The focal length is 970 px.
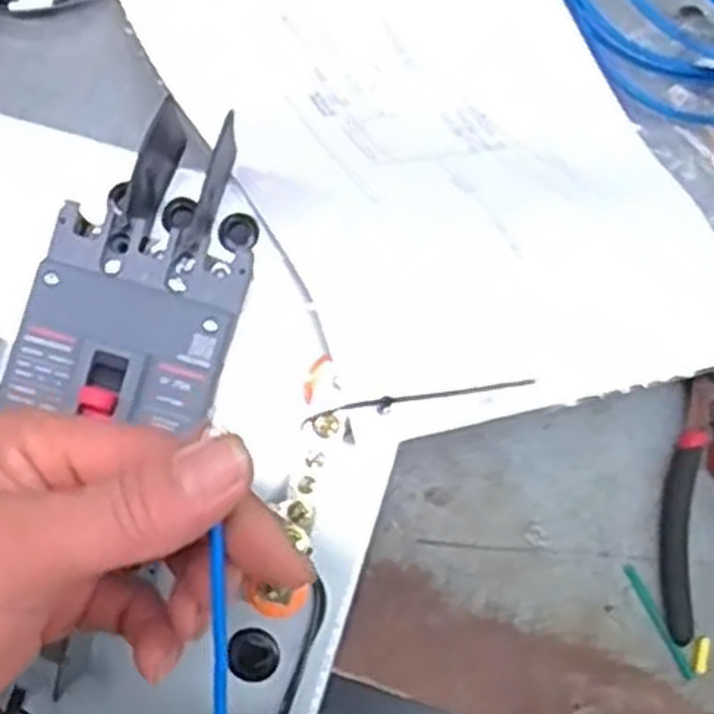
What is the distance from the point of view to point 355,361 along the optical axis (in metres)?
0.39

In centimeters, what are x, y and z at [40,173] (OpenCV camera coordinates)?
(-14.4, -8.3, 42.7)

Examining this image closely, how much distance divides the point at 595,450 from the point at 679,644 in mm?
90

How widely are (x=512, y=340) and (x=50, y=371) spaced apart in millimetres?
186

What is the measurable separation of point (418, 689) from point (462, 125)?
0.864ft

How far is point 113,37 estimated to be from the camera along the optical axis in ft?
1.63

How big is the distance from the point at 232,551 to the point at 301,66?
29.9 centimetres

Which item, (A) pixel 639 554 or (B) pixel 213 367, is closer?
(B) pixel 213 367

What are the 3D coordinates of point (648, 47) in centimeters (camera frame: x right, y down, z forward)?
(14.3, -15.6, 54.0)

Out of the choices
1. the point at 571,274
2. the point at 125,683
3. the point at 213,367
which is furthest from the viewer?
the point at 571,274

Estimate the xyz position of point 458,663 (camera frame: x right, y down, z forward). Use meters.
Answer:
(0.042, 0.133, 0.422)

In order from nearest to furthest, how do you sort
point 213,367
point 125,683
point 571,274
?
1. point 213,367
2. point 125,683
3. point 571,274

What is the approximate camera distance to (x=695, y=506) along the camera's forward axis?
1.515 ft

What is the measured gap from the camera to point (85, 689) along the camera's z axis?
0.39 meters

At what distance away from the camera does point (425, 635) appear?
1.391 feet

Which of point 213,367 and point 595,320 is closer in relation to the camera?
point 213,367

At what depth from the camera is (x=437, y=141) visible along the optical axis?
476mm

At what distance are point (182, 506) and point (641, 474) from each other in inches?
11.06

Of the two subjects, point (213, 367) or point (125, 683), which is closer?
point (213, 367)

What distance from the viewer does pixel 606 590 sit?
1.454ft

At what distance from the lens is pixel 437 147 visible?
0.47m

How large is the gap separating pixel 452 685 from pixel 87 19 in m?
0.37

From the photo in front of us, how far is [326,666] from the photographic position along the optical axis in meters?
0.40
